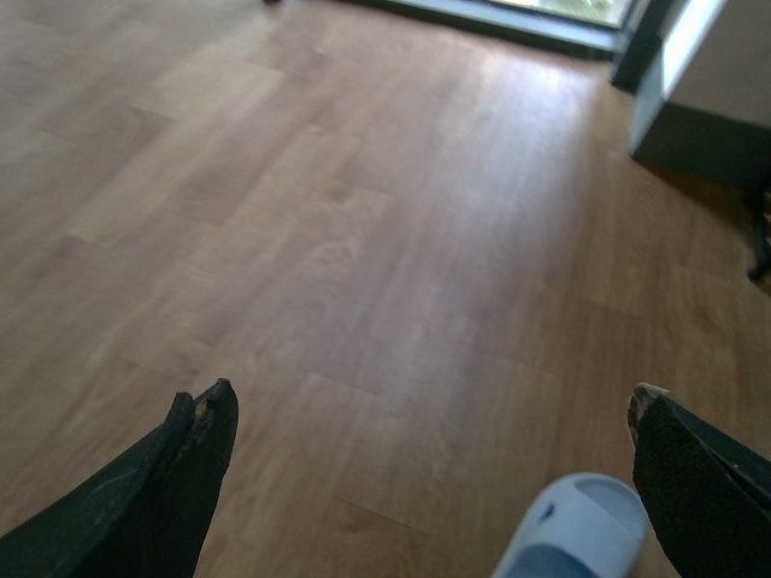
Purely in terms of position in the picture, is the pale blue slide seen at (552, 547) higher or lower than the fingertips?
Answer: lower
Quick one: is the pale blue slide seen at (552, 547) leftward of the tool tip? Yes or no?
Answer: no
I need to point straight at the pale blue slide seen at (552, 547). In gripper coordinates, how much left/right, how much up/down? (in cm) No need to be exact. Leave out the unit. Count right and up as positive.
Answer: 14, -34
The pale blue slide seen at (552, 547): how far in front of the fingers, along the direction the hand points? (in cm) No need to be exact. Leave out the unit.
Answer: 18
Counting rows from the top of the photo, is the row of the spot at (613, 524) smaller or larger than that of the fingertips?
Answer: larger
